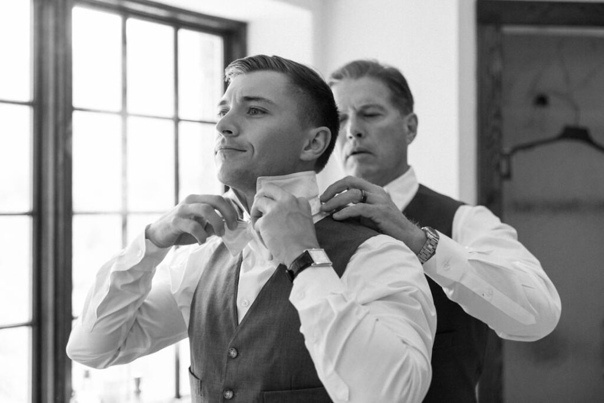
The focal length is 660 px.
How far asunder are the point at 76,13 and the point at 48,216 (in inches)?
29.9

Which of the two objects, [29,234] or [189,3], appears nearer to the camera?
[29,234]

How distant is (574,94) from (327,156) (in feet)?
5.74

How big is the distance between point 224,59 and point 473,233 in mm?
1613

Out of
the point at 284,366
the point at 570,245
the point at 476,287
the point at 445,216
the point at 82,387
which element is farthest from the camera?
the point at 570,245

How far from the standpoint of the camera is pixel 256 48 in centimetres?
306

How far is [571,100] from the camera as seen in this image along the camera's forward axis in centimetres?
286

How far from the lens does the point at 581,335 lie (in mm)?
2834

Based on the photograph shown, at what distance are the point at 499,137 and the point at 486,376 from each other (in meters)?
0.98

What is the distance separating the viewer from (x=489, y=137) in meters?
2.72

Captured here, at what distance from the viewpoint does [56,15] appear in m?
2.31

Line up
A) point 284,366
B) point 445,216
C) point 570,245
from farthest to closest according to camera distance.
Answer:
point 570,245
point 445,216
point 284,366

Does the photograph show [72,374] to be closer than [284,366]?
No

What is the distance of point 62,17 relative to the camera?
232cm

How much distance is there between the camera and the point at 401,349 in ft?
3.60

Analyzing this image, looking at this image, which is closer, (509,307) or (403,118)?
(509,307)

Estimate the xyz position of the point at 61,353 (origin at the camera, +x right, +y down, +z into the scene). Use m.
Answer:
(-0.84, 0.53, 2.32)

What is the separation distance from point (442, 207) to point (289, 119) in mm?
738

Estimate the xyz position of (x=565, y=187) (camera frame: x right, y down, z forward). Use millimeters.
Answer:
(1142, -61, 2871)

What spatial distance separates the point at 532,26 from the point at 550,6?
10cm

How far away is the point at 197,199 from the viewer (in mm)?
1385

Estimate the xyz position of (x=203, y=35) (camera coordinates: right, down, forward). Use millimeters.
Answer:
(-443, -746, 2977)

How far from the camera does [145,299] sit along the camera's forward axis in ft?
5.24
